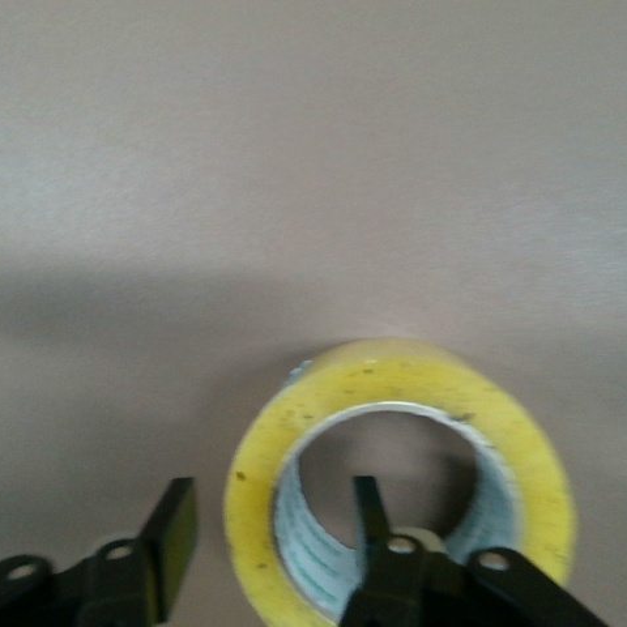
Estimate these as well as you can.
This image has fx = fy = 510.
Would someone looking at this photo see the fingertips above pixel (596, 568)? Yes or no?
Yes
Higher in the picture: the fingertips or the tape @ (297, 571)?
The fingertips
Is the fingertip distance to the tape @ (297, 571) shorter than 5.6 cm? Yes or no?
Yes
